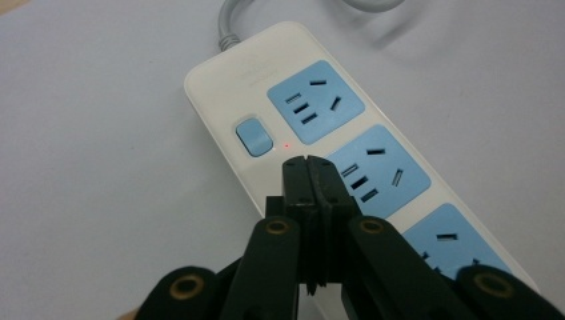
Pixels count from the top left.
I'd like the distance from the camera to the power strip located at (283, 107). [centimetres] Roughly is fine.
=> 13 centimetres or so.
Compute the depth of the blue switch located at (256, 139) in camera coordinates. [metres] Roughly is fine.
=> About 0.13 metres from the camera.
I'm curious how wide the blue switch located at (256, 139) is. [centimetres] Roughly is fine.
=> 1 centimetre wide.
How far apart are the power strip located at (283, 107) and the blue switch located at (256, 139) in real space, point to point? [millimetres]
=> The distance is about 20 millimetres.
